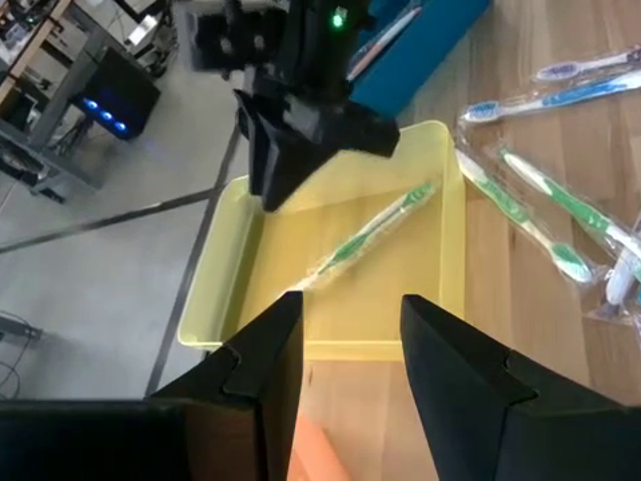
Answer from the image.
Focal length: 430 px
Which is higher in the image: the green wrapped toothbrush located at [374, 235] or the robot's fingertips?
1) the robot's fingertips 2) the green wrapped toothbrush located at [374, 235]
2
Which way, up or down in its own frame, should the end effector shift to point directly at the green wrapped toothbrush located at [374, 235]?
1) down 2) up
1
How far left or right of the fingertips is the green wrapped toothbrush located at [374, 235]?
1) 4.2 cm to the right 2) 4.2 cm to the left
1
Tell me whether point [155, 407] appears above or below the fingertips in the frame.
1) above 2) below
2
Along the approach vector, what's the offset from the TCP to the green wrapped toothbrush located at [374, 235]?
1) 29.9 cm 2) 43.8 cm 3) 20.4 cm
1
